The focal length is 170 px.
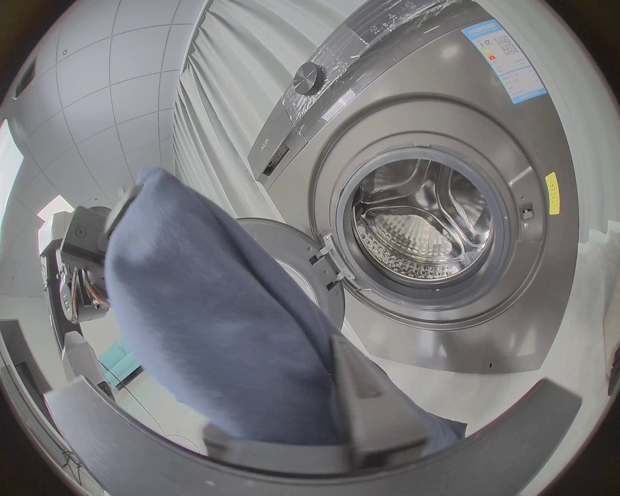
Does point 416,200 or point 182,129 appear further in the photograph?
point 182,129

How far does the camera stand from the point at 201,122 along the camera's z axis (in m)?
1.213

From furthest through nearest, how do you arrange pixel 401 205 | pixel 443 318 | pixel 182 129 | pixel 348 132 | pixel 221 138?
pixel 182 129 > pixel 221 138 > pixel 401 205 > pixel 443 318 > pixel 348 132

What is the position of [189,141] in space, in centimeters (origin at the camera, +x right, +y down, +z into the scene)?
(-148.4, -128.8, 154.7)

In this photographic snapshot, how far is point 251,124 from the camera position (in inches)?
37.10

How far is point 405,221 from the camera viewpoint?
1.759 feet

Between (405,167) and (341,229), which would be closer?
(341,229)

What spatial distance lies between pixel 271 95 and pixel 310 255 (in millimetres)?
1019

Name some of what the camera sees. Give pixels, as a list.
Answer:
- cloth (213,311)

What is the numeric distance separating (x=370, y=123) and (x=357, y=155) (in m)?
0.059

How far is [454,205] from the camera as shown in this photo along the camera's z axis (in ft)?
1.295

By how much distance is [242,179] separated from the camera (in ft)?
3.981

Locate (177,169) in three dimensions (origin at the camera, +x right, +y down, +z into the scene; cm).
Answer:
(-264.8, -154.4, 258.3)

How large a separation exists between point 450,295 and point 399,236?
0.333 m

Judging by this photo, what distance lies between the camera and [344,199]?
315 mm

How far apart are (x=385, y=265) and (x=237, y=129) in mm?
1349

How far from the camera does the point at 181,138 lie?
1.685 metres

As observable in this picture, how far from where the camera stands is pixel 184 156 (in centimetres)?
185.5
